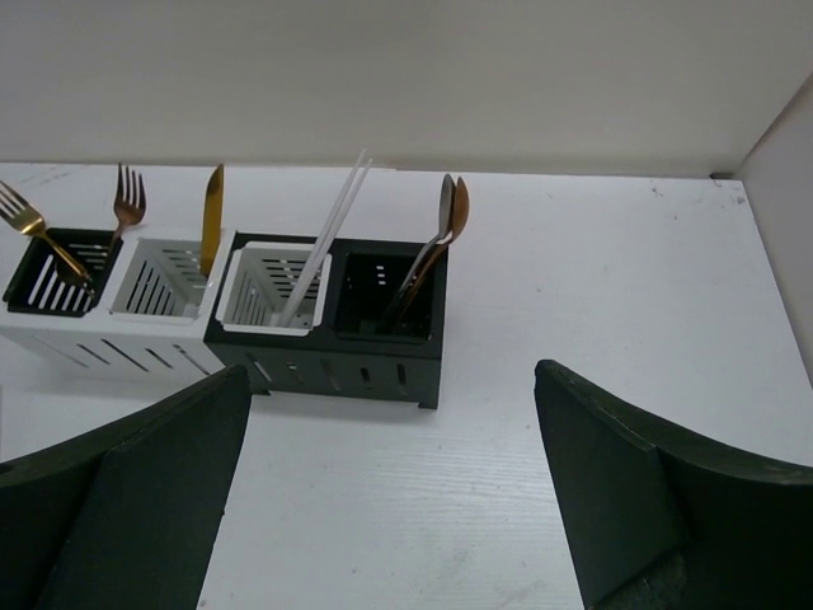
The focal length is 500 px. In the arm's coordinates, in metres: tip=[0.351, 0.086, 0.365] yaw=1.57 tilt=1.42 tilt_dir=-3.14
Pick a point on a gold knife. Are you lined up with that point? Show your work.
Gold knife: pixel (212, 210)
Spot straight below the gripper: (417, 533)
Offset right in the image ≈ -0.162 m
Offset up in the image ≈ 0.226 m
Image right, in the arm's axes = (cos(yaw), sin(yaw)) = (cos(1.57), sin(1.57)) = (0.001, 1.000)
Image up, in the arm's axes = (-sin(yaw), cos(yaw)) = (-1.000, 0.001)
Move = offset right × image right + offset up × image up = -0.162 × (0.001, 1.000) + 0.226 × (-1.000, 0.001) = (-0.226, -0.162) m
Goal = tip + move = (0.351, 0.086) + (-0.226, -0.162) = (0.125, -0.076) m
Length of the move = √((-0.226)² + (-0.162)²) = 0.278 m
Lined up (within 0.02 m)? 0.278 ≥ 0.02, so no
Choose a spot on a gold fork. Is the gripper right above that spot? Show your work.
Gold fork: pixel (18, 212)
Spot straight below the gripper: (417, 533)
Offset right in the image ≈ -0.338 m
Offset up in the image ≈ 0.236 m
Image right, in the arm's axes = (cos(yaw), sin(yaw)) = (cos(1.57), sin(1.57)) = (0.001, 1.000)
Image up, in the arm's axes = (-sin(yaw), cos(yaw)) = (-1.000, 0.001)
Move = offset right × image right + offset up × image up = -0.338 × (0.001, 1.000) + 0.236 × (-1.000, 0.001) = (-0.236, -0.338) m
Goal = tip + move = (0.351, 0.086) + (-0.236, -0.338) = (0.115, -0.252) m
Length of the move = √((-0.236)² + (-0.338)²) = 0.412 m
Lined up (within 0.02 m)? 0.412 ≥ 0.02, so no
